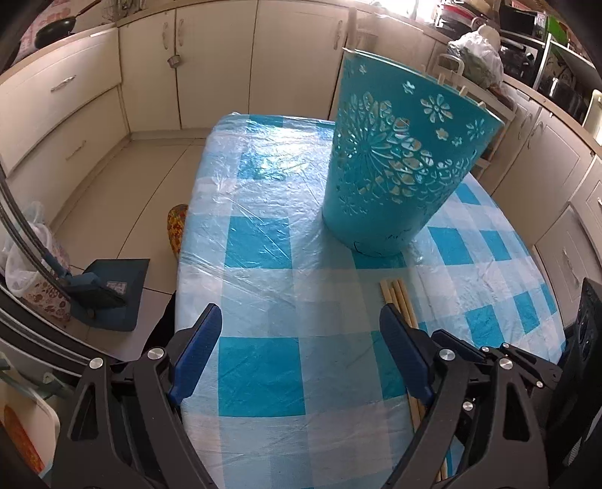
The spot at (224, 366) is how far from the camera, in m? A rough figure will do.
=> 0.13 m.
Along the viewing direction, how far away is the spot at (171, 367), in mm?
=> 66 mm.
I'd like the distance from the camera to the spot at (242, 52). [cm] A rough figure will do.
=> 69 cm.
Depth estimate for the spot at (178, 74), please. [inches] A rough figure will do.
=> 29 in.
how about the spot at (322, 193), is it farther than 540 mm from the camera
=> No.
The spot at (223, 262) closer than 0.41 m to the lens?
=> Yes.
